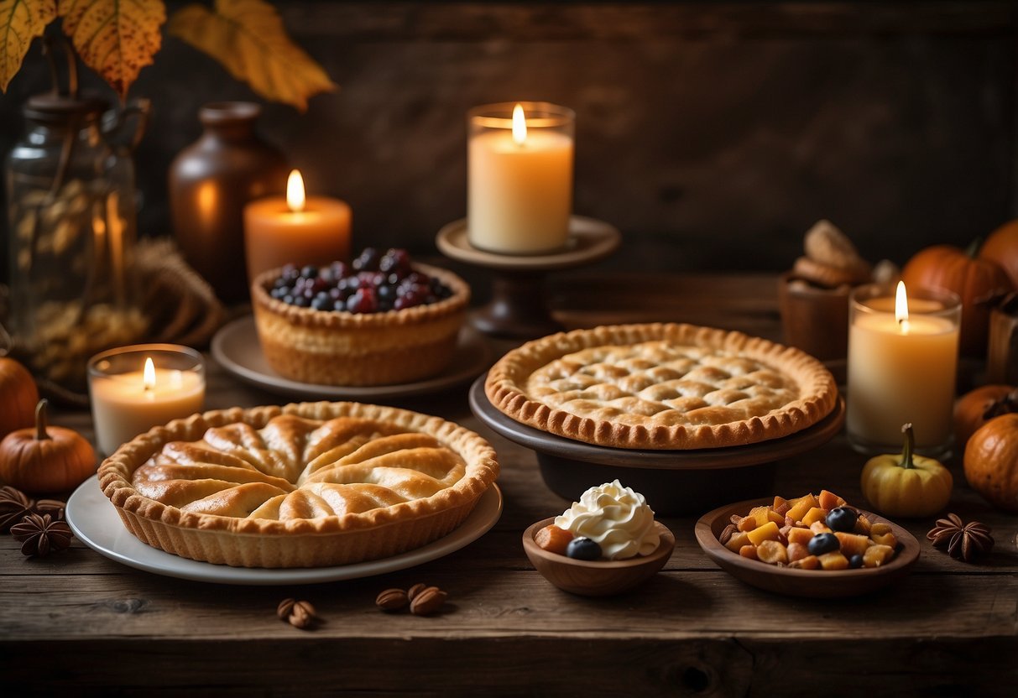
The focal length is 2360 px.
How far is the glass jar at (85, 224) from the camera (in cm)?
175.6
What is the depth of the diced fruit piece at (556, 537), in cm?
142.4
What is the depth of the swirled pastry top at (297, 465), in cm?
150.8
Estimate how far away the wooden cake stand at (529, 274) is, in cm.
188.2
